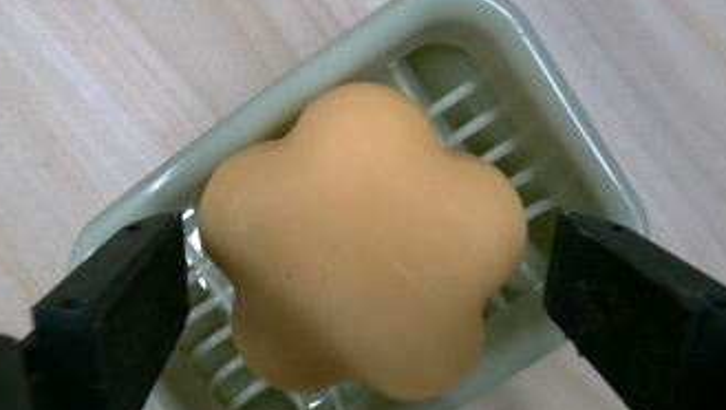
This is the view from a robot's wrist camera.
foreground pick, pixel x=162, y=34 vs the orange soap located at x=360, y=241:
the orange soap located at x=360, y=241
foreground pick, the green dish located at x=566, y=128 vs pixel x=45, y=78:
the green dish located at x=566, y=128
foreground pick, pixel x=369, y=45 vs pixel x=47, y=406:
pixel x=47, y=406
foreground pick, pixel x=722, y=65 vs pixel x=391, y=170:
pixel x=391, y=170
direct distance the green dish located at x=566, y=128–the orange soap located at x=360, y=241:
6.2cm
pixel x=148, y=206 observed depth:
10.3cm
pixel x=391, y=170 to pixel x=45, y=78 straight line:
11.8cm
